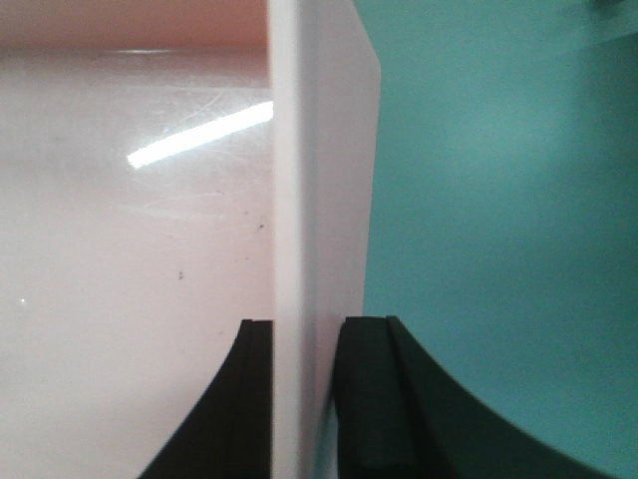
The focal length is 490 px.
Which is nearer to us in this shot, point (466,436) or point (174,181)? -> point (466,436)
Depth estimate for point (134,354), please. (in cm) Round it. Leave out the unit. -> 20
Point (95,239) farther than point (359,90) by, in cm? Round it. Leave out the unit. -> 5
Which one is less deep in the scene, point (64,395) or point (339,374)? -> point (339,374)
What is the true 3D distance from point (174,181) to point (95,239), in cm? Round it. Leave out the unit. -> 4
